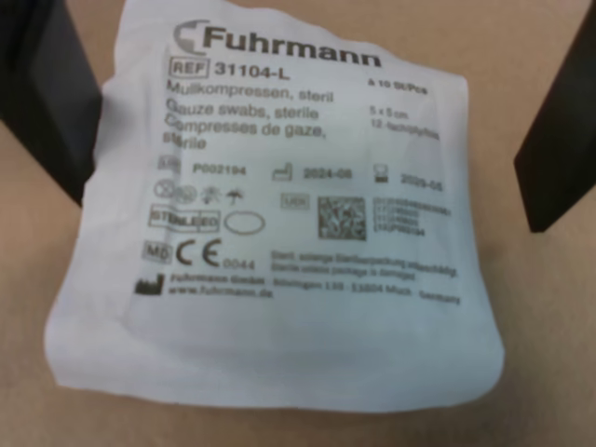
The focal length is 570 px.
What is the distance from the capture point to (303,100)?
10.4 cm

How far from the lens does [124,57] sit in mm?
105

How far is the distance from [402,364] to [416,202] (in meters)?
0.029

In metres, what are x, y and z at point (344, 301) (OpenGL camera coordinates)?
(0.007, -0.013, -0.093)

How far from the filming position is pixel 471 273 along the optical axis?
4.05 inches

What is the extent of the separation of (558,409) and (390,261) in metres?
0.052

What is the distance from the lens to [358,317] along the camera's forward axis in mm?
92

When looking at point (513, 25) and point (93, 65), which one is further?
point (513, 25)

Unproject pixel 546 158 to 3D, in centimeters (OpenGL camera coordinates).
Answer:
(4.6, 1.2, -10.8)

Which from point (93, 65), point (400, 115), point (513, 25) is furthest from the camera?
point (513, 25)

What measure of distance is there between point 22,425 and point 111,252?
0.136 ft

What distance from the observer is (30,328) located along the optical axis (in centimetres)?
11.4

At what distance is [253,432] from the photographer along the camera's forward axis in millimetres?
109

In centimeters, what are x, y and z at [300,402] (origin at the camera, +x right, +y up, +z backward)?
(0.0, -2.9, -9.1)

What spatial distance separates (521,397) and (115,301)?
8.2 cm

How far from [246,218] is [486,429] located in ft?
0.210

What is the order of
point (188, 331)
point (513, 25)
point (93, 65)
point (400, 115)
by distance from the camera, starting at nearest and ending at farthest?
point (188, 331)
point (400, 115)
point (93, 65)
point (513, 25)

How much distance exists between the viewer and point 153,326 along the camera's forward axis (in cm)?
8.6

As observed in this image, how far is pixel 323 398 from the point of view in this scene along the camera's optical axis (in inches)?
3.62

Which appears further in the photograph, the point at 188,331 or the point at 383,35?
the point at 383,35

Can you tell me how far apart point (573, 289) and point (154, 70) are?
100mm

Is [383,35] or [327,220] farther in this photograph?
[383,35]

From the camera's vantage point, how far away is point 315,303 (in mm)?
92
